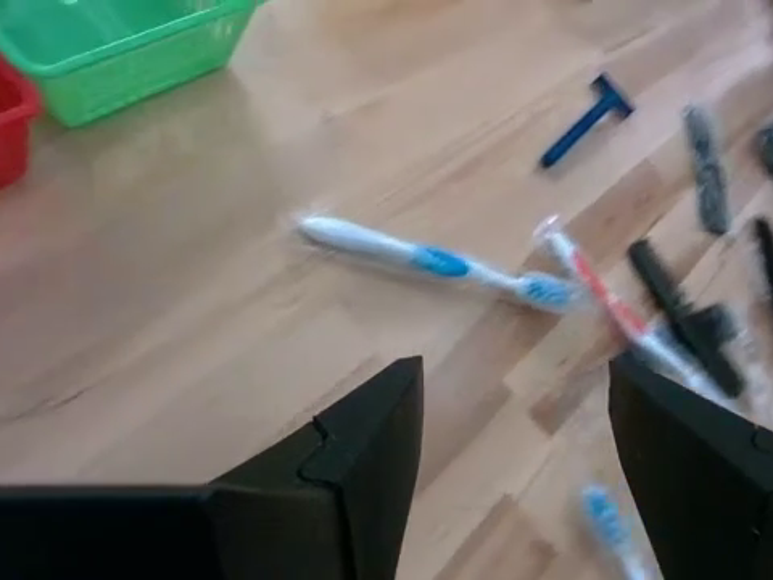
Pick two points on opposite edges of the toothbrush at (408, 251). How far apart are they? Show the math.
Physical span: about 16.5 cm
Endpoints: (300, 219), (575, 301)
Apparent span = sqrt((575 - 300)^2 + (301 - 219)^2) = 287 px
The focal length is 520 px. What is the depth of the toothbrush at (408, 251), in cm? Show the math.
Depth = focal length * physical span / apparent span = 520 * 16.5 / 287 = 29.9 cm
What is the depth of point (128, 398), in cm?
21.7
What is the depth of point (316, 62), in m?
0.31
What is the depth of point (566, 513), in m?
0.29
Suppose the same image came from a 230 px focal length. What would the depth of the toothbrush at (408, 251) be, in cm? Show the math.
Depth = focal length * physical span / apparent span = 230 * 16.5 / 287 = 13.2 cm
